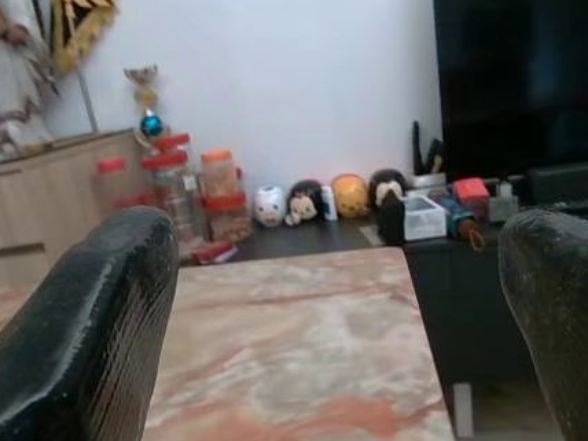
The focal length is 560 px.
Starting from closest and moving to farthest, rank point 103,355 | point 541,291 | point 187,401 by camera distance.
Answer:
point 103,355, point 541,291, point 187,401

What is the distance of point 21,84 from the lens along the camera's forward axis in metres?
1.390

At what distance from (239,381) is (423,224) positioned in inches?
32.99

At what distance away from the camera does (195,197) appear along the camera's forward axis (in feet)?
4.569

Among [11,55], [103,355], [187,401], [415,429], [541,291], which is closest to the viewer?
[103,355]

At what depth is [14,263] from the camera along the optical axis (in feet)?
3.658

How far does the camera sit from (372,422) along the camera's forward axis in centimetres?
36.2

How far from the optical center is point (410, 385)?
0.400 m

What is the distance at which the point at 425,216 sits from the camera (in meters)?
1.201

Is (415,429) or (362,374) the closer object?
(415,429)

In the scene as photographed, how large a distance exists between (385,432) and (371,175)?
4.124 ft

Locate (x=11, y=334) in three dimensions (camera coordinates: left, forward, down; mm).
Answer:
(32, 60, 13)

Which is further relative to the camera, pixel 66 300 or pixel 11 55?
pixel 11 55

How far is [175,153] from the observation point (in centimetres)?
133.2

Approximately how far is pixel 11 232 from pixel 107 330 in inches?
46.25

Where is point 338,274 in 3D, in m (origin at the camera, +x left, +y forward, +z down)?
(-0.050, 0.653, 0.062)

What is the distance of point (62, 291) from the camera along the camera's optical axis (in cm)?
6.5

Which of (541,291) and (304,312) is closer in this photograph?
(541,291)

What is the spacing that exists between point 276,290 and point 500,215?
78.6cm

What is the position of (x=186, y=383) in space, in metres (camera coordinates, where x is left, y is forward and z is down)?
(0.089, 0.446, 0.134)

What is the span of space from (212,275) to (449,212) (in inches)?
26.35

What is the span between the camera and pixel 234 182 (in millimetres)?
1427

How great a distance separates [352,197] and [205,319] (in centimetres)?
95.2
